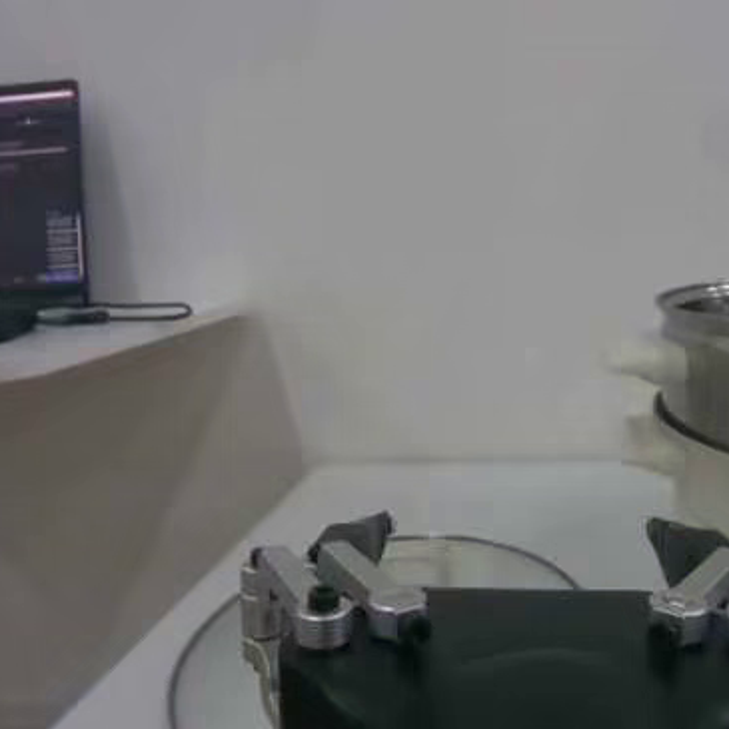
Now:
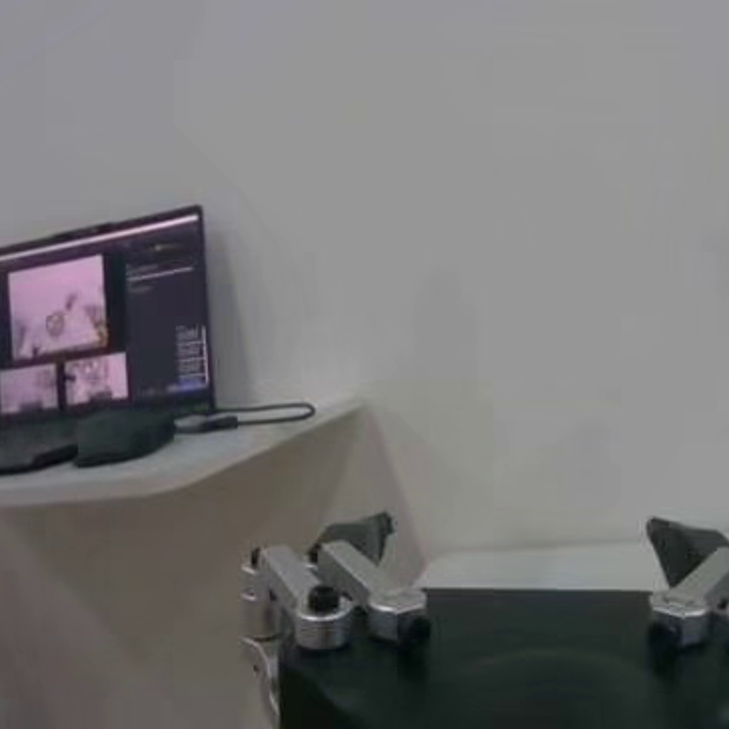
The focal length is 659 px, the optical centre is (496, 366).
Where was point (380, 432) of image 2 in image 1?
[267, 340]
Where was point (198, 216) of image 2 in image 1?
[73, 92]
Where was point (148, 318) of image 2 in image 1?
[14, 199]
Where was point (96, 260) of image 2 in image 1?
out of view
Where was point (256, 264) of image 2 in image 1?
[140, 152]
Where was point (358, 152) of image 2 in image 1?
[257, 41]
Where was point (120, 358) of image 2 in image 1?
out of view
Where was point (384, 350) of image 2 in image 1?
[275, 257]
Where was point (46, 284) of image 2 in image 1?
out of view
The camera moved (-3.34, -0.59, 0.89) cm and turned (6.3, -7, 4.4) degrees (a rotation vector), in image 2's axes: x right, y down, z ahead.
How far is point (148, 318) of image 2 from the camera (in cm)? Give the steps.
Match in image 1: (14, 199)
Lens distortion: too large to triangulate
Estimated depth ≈ 82.0 cm
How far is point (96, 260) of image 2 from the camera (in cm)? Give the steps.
Match in image 1: out of view, so can't triangulate
Estimated depth ≈ 84.2 cm
